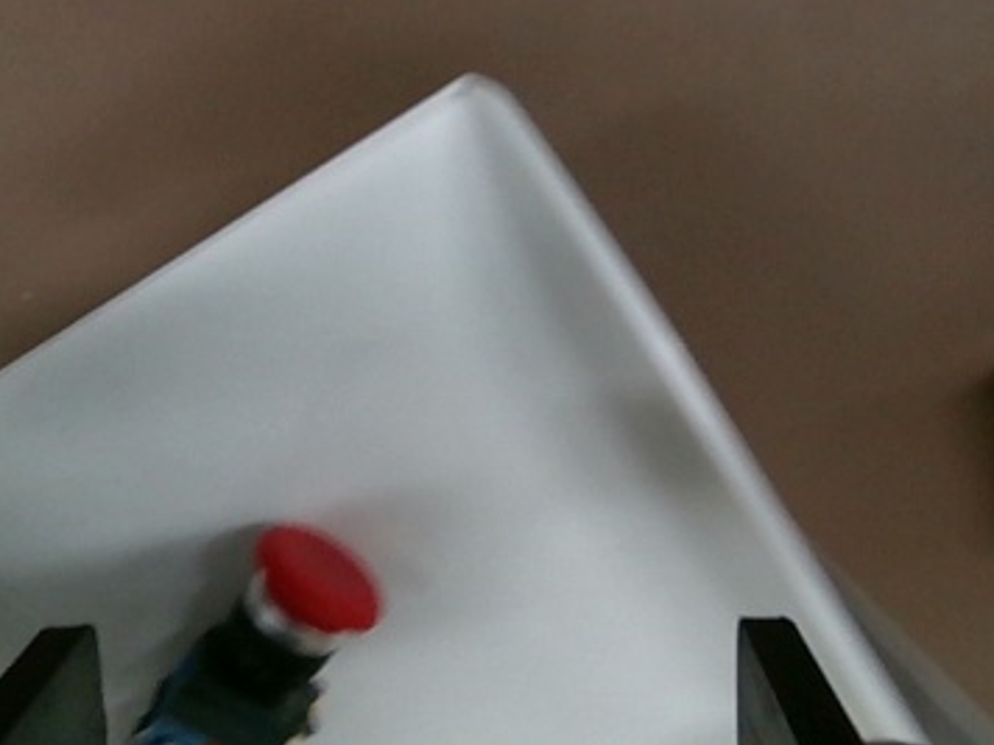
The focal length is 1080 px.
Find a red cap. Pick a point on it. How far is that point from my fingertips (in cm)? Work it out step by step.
Where the fingertips would meet: pixel (420, 640), depth ≈ 16.4 cm
Red cap: pixel (314, 578), depth ≈ 30.0 cm
Forward = object depth - fingertip depth = 30.0 - 16.4 = 13.6 cm
Right of the fingertips ≈ -3.9 cm
Down from the fingertips ≈ 3.3 cm
Distance = √(forward² + right² + down²) = √(13.6² + (-3.9)² + 3.3²) = 14.5 cm
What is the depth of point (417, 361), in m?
0.30
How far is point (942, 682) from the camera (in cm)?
48.6
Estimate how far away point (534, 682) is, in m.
0.33
